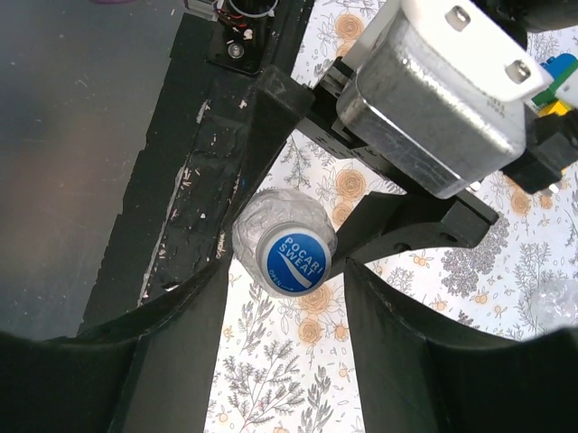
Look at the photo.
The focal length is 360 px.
How far must the end effector move forward until its tips are level with the bottle at column 284, row 234?
0.8 centimeters
How far the fingers are from the cap?
0.6 centimeters
